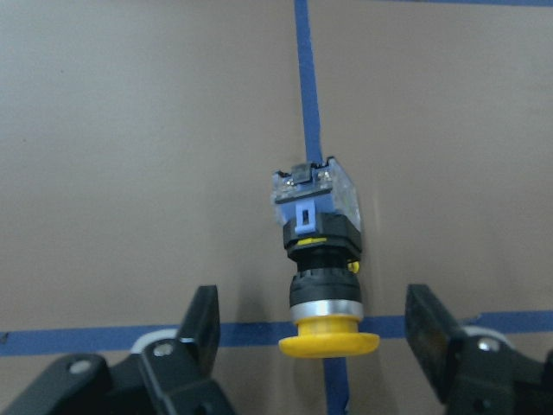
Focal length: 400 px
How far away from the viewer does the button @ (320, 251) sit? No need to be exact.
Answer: Estimated at 16 centimetres.
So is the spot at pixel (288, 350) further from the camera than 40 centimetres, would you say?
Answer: No
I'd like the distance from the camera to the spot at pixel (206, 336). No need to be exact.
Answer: 13 centimetres, roughly.
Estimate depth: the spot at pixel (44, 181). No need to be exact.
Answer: The depth is 20 centimetres.
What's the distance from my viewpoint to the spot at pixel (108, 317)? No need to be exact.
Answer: Its depth is about 17 centimetres.
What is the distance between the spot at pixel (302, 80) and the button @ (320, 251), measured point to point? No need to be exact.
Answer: Close to 13 centimetres.
